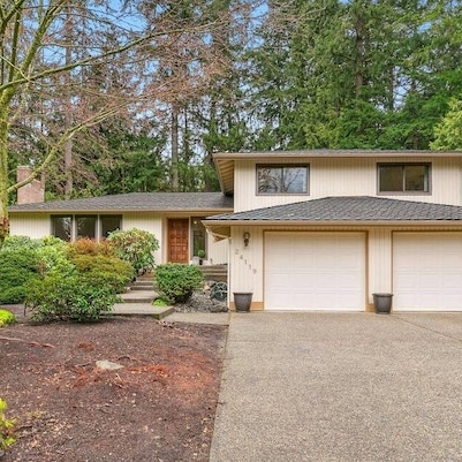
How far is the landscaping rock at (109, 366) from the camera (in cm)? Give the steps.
Edges: (95, 366), (123, 366)
Actual size: about 27.8 cm
Apparent size = 123 - 95 = 28 px
Focal length: about 430 px
Depth = focal length * actual size / apparent size = 430 * 27.8 / 28 = 426.9 cm
